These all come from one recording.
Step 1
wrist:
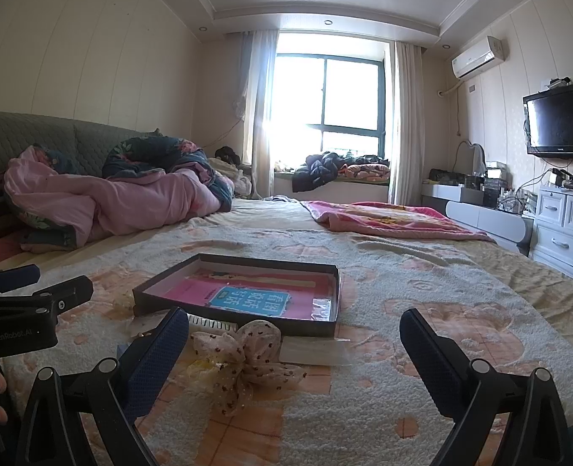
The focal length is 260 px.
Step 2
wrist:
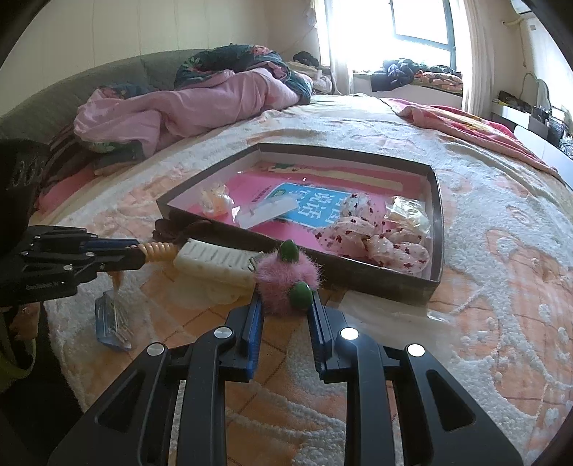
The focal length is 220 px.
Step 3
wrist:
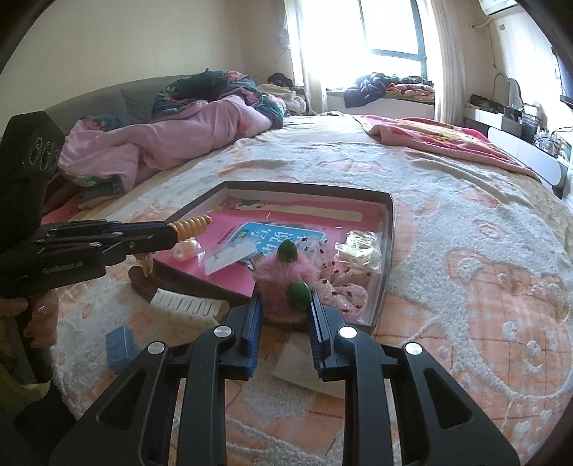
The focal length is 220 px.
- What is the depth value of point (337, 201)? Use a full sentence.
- The distance from the camera to point (337, 201) is 0.335m.
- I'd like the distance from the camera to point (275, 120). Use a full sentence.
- The estimated depth of point (275, 120) from the camera is 1.142m.
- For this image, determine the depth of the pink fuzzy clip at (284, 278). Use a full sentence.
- Relative to the camera, the pink fuzzy clip at (284, 278) sits at a depth of 0.107m.
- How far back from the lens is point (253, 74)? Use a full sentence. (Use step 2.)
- Point (253, 74) appears at a camera distance of 0.752m.
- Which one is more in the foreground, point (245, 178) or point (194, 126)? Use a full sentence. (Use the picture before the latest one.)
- Between point (245, 178) and point (194, 126), the one that comes first in depth is point (245, 178).
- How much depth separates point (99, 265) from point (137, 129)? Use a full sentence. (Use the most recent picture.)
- The distance from the camera to point (137, 129) exceeds that to point (99, 265) by 0.521m.
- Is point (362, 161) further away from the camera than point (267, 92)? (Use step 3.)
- nope
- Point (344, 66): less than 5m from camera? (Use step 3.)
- yep
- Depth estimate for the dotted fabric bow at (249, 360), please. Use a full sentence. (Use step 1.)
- The distance between the lens and the dotted fabric bow at (249, 360) is 0.228m.
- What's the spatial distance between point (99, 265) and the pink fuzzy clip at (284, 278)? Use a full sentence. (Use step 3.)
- The real-world distance between point (99, 265) and the pink fuzzy clip at (284, 278) is approximately 0.106m.
